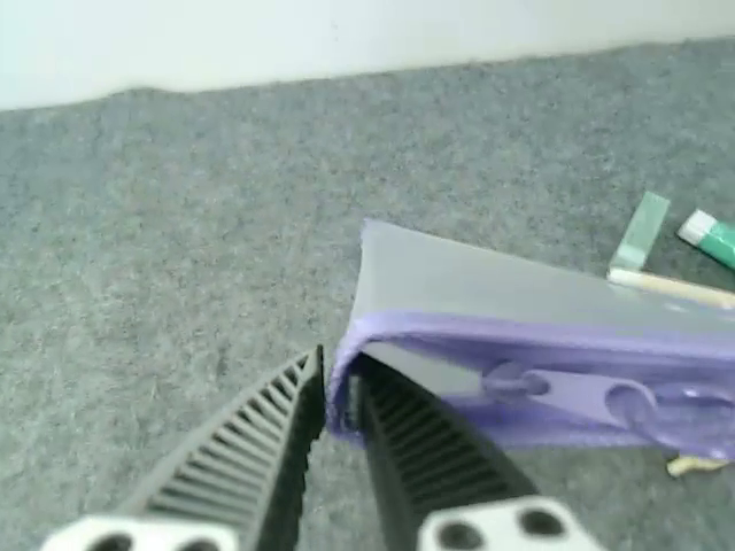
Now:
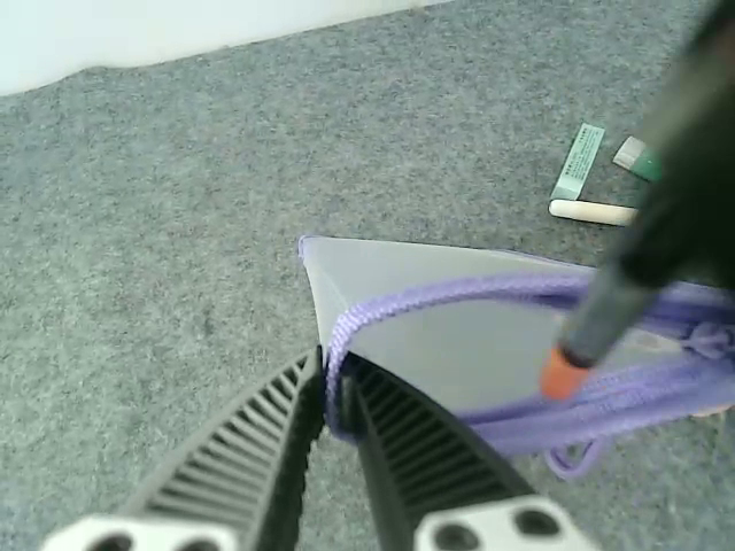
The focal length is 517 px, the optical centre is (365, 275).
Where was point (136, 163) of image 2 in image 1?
[169, 186]
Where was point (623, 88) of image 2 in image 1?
[687, 161]
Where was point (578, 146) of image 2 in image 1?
[641, 214]
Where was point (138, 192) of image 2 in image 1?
[167, 215]
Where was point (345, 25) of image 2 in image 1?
[399, 73]
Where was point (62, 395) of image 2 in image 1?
[50, 426]
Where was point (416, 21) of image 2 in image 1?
[472, 75]
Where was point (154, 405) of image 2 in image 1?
[150, 450]
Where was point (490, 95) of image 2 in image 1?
[546, 155]
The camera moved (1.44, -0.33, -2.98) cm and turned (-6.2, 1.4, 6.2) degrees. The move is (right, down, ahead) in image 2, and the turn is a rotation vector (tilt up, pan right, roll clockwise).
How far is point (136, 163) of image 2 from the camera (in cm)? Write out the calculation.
Same point in image 1: (169, 186)
Lens distortion: small
With the camera's turn undone = (169, 186) rotated by (6.2, -1.4, -6.2) degrees = (138, 149)
Shift in y = 149 - 163 = -14 px
Pixels from centre = 149 - 275 = -126 px
Depth = (focal length * move down - pixels from centre * move ahead) / shift = (517 * (-0.33) - (-126) * (-2.98)) / (-14) = (-170.61 - 375.48) / (-14) = -546.09 / (-14) = 39.0 cm
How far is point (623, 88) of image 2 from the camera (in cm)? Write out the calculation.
Same point in image 1: (687, 161)
Lens distortion: small
With the camera's turn undone = (687, 161) rotated by (6.2, -1.4, -6.2) degrees = (663, 68)
Shift in x = 663 - 623 = 40 px
Pixels from centre = 663 - 365 = 298 px
Depth = (focal length * move right - pixels from centre * move ahead) / shift = (517 * 1.44 - 298 * (-2.98)) / 40 = (744.48 - (-888.04)) / 40 = 1632.52 / 40 = 40.8 cm
